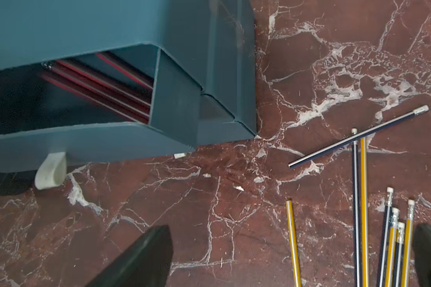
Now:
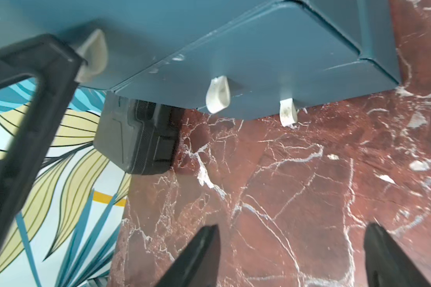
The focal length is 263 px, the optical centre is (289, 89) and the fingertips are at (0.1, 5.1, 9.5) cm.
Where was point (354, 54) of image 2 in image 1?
[231, 118]
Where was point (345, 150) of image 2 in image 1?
[216, 170]
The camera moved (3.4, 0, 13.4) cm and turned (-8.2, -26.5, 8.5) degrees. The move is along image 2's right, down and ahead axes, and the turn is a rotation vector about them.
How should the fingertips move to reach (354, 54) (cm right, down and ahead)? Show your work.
Match in image 1: (231, 118)
Lens distortion: small, but non-square pixels can throw off triangulation
Depth ≈ 15.4 cm
Right of the camera = (x - centre x) * depth / focal length = (354 - 289) * 15.4 / 263 = 3.8 cm
Down from the camera = (y - centre y) * depth / focal length = (54 - 89) * 15.4 / 263 = -2.0 cm
Offset = (right, down, depth) - fingertips = (3.8, -2.0, 15.4) - (0.1, 5.1, 9.5) = (3.7, -7.1, 5.9) cm
Would closing now pinch that exact spot? no
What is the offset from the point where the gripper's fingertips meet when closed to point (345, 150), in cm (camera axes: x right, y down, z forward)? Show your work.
Match in image 1: (216, 170)
Lens distortion: small, but non-square pixels can throw off triangulation
Depth ≈ 23.8 cm
Right of the camera ≈ 5.0 cm
Down from the camera ≈ 5.1 cm
Offset = (right, down, depth) - fingertips = (5.0, 5.1, 23.8) - (0.1, 5.1, 9.5) = (4.9, 0.0, 14.3) cm
Would closing now pinch that exact spot? no
